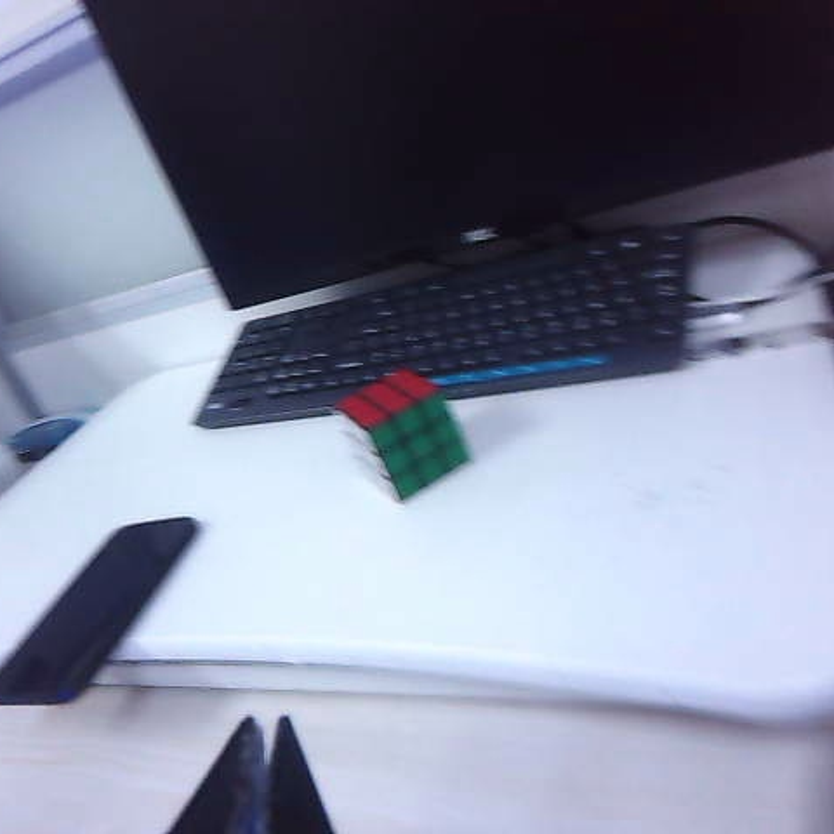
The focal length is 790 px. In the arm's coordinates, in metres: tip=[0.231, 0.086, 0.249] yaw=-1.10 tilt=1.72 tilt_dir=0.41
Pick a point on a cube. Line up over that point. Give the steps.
Cube: pixel (403, 433)
Spot straight below the gripper: below the image
Offset right in the image ~ -0.009 m
Offset up in the image ~ 0.376 m
Image right, in the arm's axes = (cos(yaw), sin(yaw)) = (cos(-1.10), sin(-1.10)) = (0.454, -0.891)
Image up, in the arm's axes = (-sin(yaw), cos(yaw)) = (0.891, 0.454)
Move = offset right * image right + offset up * image up = -0.009 * (0.454, -0.891) + 0.376 * (0.891, 0.454) = (0.331, 0.179) m
New position = tip + move = (0.231, 0.086) + (0.331, 0.179) = (0.562, 0.265) m
Length of the move = sqrt(0.331**2 + 0.179**2) = 0.376 m
Lined up already (within 0.02 m)? 0.376 >= 0.02, so no
